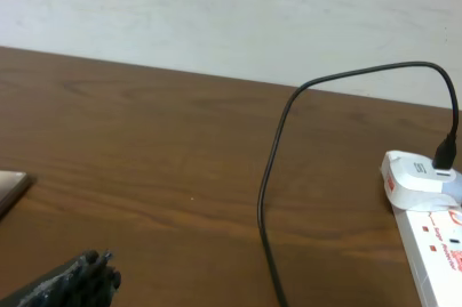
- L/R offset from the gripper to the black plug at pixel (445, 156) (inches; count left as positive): -6.0
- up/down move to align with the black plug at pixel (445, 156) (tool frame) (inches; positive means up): -3.4
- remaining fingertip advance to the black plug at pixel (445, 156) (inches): 9.3
